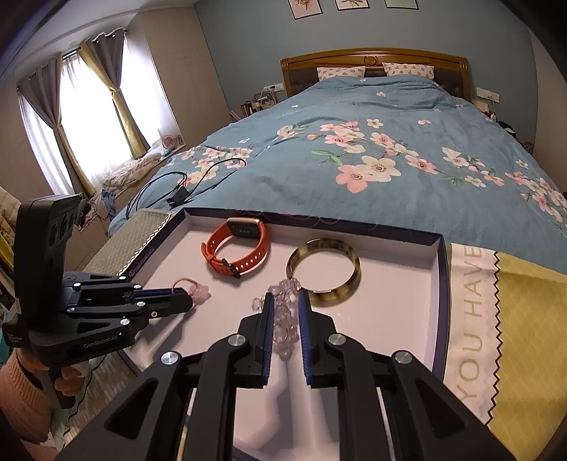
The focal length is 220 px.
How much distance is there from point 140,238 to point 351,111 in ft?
2.671

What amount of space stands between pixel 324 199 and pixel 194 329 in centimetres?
30.1

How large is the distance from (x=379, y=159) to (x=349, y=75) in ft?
5.157

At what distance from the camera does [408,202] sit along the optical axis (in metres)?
0.323

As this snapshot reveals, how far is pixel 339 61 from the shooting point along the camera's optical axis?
1.384 metres

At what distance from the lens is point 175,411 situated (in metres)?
0.048

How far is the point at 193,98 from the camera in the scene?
1.926 meters

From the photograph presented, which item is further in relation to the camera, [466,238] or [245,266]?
[466,238]

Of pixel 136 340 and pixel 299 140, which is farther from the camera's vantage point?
pixel 299 140

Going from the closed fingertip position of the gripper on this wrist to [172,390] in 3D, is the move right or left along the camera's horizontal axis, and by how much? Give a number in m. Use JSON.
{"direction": "left", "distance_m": 0.037}

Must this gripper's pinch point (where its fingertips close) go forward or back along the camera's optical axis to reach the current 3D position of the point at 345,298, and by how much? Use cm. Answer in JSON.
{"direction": "forward", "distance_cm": 3.2}

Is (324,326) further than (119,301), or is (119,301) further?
(119,301)

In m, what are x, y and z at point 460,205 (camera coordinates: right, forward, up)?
(0.312, 0.290, 0.071)

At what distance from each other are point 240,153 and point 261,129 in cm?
22.1

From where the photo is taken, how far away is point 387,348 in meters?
0.125

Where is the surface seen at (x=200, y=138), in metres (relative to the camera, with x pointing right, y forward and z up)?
(-0.991, 2.215, 1.260)

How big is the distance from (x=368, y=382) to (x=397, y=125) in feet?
2.772

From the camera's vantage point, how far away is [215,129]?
7.733ft

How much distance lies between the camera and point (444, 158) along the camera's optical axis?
460mm

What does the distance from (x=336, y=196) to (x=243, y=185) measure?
0.669 ft

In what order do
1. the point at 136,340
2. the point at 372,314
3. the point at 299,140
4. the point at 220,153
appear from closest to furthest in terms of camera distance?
1. the point at 372,314
2. the point at 136,340
3. the point at 299,140
4. the point at 220,153

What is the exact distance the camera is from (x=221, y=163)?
764 millimetres

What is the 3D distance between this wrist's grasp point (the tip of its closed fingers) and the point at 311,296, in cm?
3.9

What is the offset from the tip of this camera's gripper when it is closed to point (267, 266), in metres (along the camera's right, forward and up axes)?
(-0.017, 0.073, 0.017)

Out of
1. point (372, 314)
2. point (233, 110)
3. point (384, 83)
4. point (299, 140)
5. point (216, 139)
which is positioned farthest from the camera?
point (233, 110)

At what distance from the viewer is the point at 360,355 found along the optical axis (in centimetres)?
6.9

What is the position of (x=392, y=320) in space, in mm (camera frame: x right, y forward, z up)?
(78, 138, -54)
